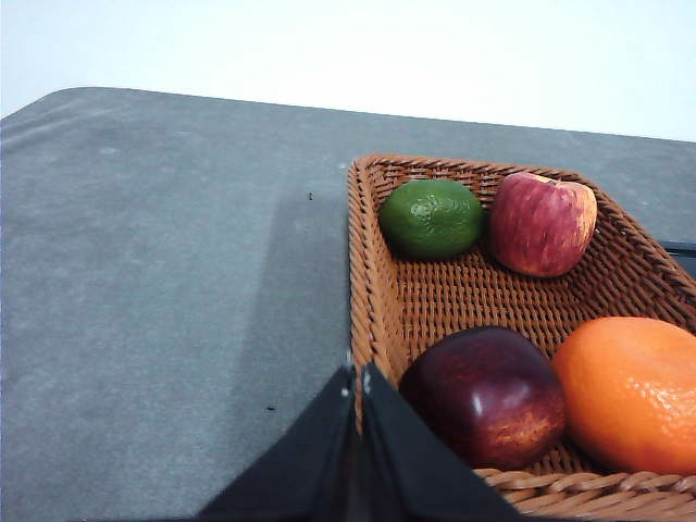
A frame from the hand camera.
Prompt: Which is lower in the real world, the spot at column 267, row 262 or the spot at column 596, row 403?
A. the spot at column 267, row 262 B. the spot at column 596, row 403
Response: A

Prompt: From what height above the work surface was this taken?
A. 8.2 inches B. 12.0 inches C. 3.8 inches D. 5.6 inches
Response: A

